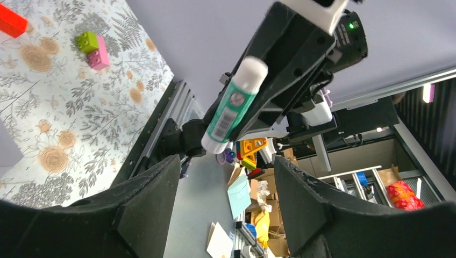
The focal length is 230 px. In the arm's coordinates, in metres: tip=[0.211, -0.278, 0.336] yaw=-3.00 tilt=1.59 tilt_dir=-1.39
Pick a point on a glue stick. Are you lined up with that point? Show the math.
Glue stick: at (242, 88)
Where the gripper would land if lowered straight down: left of the picture
Error right in the picture ≈ -0.025 m (as if seen from straight overhead; perspective puts the point's pixel right of the landing spot)
Error up in the picture ≈ 0.031 m
Picture right, in the arm's axes = (cos(yaw), sin(yaw)) = (cos(-3.00), sin(-3.00)) = (-0.990, -0.141)
Picture up, in the arm's axes = (-sin(yaw), cos(yaw)) = (0.141, -0.990)
Move = error right × picture right + error up × picture up = -0.025 × (-0.990, -0.141) + 0.031 × (0.141, -0.990) = (0.029, -0.027) m
New position = tip + move = (0.211, -0.278) + (0.029, -0.027) = (0.240, -0.305) m
Length of the move = √(0.029² + (-0.027)²) = 0.040 m
Lined up (within 0.02 m)? 0.040 ≥ 0.02, so no
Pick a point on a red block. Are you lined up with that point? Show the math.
Red block: at (13, 23)
Where the gripper would land if lowered straight down: left of the picture
Error right in the picture ≈ -0.127 m (as if seen from straight overhead; perspective puts the point's pixel right of the landing spot)
Error up in the picture ≈ 0.259 m
Picture right, in the arm's axes = (cos(yaw), sin(yaw)) = (cos(-3.00), sin(-3.00)) = (-0.990, -0.141)
Picture up, in the arm's axes = (-sin(yaw), cos(yaw)) = (0.141, -0.990)
Move = error right × picture right + error up × picture up = -0.127 × (-0.990, -0.141) + 0.259 × (0.141, -0.990) = (0.162, -0.239) m
New position = tip + move = (0.211, -0.278) + (0.162, -0.239) = (0.373, -0.517) m
Length of the move = √(0.162² + (-0.239)²) = 0.289 m
Lined up (within 0.02 m)? 0.289 ≥ 0.02, so no
